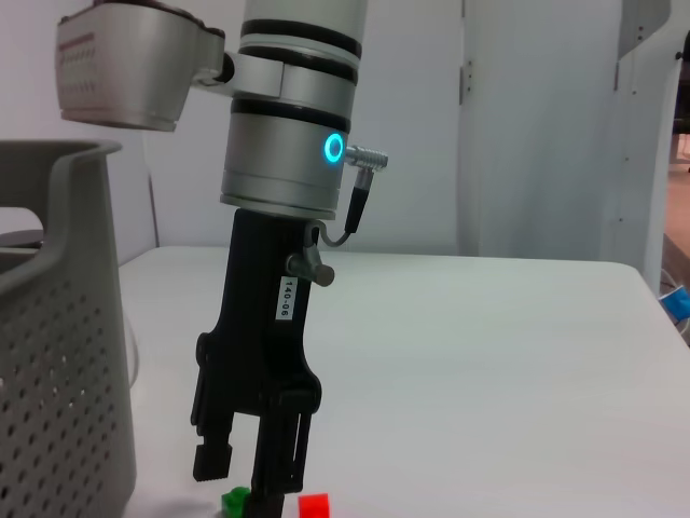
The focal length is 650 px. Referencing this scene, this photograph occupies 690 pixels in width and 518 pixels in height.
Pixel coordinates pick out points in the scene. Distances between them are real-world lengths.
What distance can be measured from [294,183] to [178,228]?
0.620m

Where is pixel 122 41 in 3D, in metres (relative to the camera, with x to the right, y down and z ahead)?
(-0.073, -0.075, 0.224)

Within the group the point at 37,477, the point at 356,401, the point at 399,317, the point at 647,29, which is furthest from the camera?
the point at 647,29

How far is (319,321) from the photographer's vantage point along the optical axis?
59.9cm

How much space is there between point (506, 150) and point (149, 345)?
0.467m

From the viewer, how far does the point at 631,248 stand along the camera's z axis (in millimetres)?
1640

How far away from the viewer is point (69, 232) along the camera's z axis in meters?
0.271

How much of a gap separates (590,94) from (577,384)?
459mm

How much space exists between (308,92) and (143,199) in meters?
0.615

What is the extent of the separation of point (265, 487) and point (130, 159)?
23.50 inches

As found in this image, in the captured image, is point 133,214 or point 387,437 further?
point 133,214

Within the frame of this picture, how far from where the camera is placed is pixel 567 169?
800mm

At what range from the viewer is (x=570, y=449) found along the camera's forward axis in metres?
0.397

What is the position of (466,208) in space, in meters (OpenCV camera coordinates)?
(0.157, -0.067, 0.801)

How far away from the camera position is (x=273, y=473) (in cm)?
29.8

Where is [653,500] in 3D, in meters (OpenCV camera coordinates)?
(0.168, 0.126, 0.352)

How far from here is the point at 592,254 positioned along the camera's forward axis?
2.811ft

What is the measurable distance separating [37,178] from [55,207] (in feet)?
0.327

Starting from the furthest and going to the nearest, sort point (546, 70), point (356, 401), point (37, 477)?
point (546, 70) → point (356, 401) → point (37, 477)

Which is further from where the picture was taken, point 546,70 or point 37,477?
point 546,70

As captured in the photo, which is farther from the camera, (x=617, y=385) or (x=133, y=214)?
(x=133, y=214)

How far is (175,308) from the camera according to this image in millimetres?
643

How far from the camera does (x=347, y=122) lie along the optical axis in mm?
281
